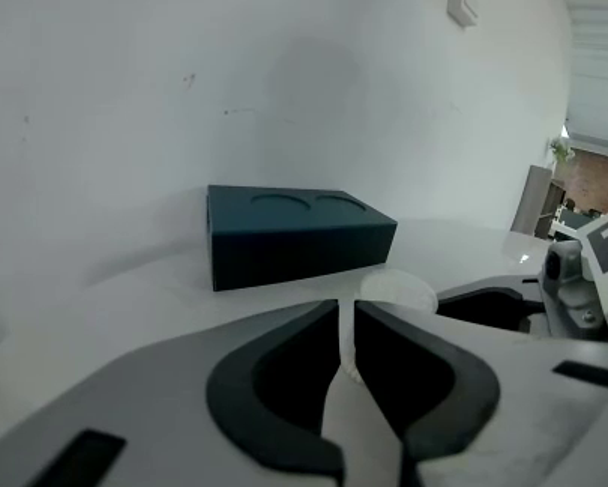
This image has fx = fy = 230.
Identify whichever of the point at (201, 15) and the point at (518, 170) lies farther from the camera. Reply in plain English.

The point at (518, 170) is the farther one.

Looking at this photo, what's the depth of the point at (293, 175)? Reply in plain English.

Roughly 0.363 metres.

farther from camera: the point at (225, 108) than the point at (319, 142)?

no

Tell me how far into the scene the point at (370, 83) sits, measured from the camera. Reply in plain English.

0.324 metres.

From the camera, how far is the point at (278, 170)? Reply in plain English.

Roughly 0.349 metres.

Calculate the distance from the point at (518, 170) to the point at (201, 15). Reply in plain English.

They're about 1.316 metres apart.

